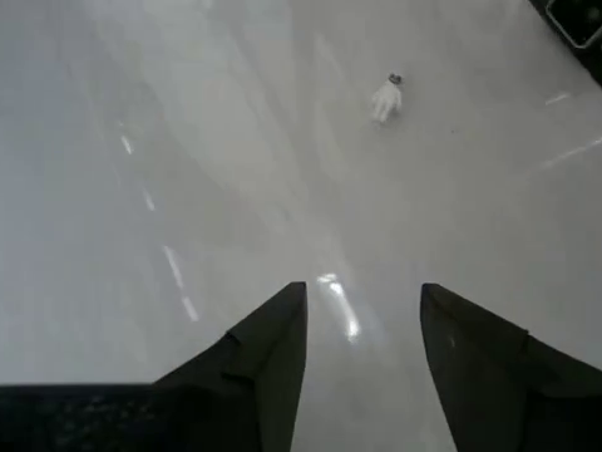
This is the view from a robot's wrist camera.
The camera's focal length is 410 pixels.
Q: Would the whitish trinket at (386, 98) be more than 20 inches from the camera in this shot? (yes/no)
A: no
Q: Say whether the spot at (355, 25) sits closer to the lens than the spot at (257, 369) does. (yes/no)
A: no
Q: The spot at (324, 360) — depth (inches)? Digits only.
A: 8.6
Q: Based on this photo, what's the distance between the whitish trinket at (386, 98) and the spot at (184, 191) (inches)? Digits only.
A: 5.6
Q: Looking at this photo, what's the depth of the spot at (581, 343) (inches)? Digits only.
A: 8.6
